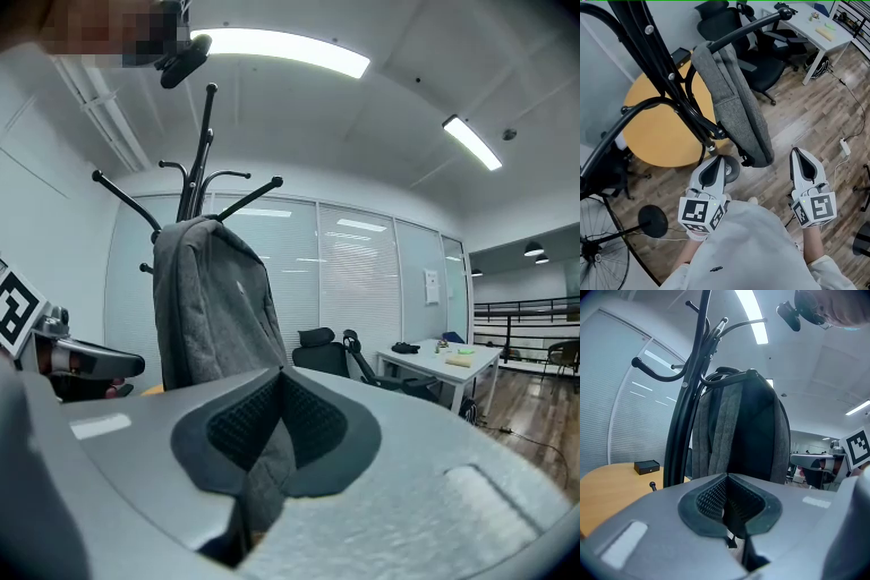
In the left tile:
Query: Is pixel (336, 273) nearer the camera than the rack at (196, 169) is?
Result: no
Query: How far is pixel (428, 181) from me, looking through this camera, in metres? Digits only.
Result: 1.849
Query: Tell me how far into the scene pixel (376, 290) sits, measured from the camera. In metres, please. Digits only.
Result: 1.730
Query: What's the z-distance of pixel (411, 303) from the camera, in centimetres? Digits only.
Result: 183.8
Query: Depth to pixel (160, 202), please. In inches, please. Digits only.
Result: 51.0
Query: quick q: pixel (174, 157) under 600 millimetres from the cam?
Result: no
